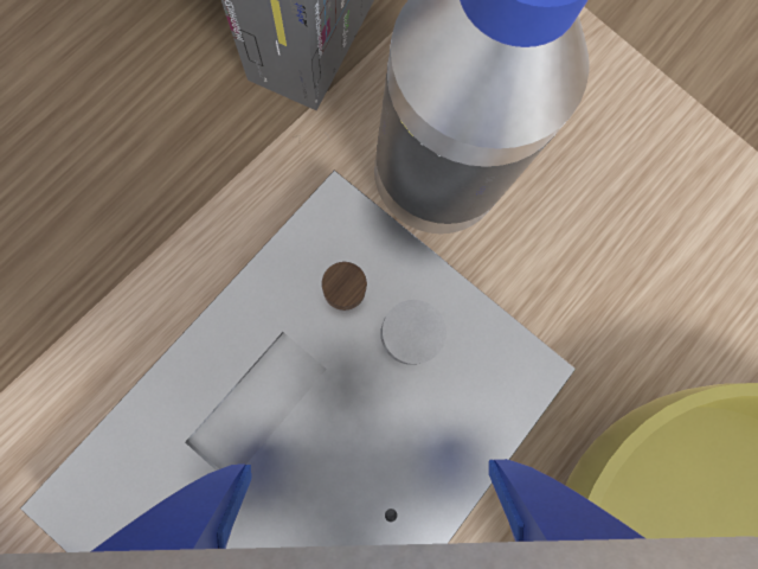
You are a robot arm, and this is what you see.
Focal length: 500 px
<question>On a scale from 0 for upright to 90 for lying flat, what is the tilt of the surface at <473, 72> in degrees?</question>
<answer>33</answer>
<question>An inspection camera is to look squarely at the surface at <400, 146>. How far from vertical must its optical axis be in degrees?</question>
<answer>90</answer>
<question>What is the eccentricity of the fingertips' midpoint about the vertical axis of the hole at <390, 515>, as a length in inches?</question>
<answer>1</answer>
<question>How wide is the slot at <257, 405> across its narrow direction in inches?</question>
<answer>1</answer>
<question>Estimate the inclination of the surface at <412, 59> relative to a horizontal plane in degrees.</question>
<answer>57</answer>
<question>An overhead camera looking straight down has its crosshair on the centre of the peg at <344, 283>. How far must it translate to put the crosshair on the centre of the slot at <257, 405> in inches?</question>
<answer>2</answer>
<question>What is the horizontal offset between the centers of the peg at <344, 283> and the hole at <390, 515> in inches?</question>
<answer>3</answer>
